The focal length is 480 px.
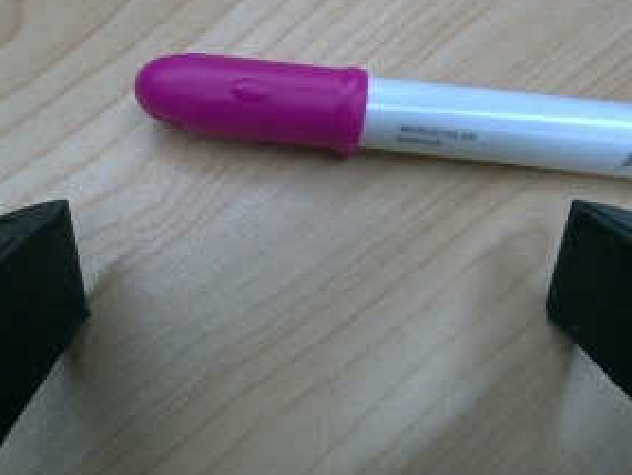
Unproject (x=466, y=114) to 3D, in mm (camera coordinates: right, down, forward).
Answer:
(31, -25, 101)

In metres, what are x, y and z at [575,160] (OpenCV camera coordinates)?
(0.055, -0.016, 0.105)

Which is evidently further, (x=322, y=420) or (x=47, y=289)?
(x=322, y=420)

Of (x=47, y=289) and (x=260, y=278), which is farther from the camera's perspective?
(x=260, y=278)

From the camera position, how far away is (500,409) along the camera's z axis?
0.096 m

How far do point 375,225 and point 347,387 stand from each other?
0.035 metres

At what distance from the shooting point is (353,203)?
0.109 metres

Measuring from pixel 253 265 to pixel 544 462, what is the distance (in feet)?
0.224

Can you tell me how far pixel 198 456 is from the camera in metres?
0.090

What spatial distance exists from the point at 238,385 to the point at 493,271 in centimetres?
5.9

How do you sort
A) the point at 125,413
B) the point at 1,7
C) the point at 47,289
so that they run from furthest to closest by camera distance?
the point at 1,7 > the point at 125,413 > the point at 47,289

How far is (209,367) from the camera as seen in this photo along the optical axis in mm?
95

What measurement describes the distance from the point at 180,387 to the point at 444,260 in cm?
6.1

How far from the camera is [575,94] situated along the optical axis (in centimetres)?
12.1

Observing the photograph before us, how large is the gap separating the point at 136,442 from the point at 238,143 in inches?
2.65

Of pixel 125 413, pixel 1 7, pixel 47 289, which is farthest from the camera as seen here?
pixel 1 7

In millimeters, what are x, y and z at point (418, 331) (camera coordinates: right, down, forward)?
(21, 19, 100)

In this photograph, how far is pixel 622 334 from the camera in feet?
0.246

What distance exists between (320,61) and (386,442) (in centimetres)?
8.9

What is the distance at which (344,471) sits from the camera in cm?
9.1

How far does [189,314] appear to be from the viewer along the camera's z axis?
98 mm

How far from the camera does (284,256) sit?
0.104 metres

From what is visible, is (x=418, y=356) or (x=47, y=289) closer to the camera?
(x=47, y=289)
